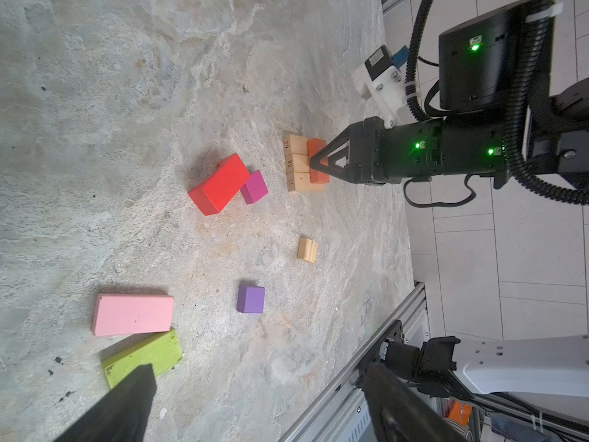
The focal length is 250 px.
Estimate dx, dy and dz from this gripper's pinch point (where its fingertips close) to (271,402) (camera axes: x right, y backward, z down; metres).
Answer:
(-0.017, -0.221, 0.167)

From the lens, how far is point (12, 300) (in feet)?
0.47

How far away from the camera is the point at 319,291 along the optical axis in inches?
16.00

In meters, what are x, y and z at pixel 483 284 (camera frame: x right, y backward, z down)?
(0.487, -0.714, 0.157)

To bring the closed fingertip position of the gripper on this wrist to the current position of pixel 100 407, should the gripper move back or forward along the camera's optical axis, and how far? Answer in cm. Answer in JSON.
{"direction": "back", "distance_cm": 3.0}

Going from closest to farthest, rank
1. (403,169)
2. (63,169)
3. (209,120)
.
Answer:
(63,169) < (209,120) < (403,169)

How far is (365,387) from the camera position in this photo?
0.10m

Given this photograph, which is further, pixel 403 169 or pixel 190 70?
pixel 403 169

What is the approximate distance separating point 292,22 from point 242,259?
0.36 meters

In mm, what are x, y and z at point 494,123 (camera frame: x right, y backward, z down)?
(174, -252, -79)

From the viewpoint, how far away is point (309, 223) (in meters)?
0.40

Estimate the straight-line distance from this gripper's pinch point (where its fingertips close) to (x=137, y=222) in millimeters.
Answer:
184

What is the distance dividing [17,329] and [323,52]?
0.54 meters

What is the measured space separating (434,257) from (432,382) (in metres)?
0.40

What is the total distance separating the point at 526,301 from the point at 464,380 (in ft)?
1.31

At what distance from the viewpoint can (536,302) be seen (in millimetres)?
661

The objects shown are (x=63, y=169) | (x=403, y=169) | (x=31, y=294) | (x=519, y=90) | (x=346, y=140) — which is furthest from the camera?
(x=346, y=140)

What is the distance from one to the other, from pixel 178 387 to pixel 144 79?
0.924 ft

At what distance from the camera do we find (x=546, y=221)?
630 mm

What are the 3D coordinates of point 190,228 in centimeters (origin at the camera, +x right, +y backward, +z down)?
(-11.0, -24.7, 0.8)

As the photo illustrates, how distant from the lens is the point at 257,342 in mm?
301

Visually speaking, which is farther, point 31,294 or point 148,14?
point 148,14

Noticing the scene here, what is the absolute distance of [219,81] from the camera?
290 millimetres

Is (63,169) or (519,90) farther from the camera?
(519,90)

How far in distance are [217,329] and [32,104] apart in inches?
9.54

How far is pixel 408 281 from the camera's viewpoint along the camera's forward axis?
2.336 feet

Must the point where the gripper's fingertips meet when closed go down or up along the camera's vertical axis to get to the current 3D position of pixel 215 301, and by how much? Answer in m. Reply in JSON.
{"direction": "down", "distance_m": 0.028}
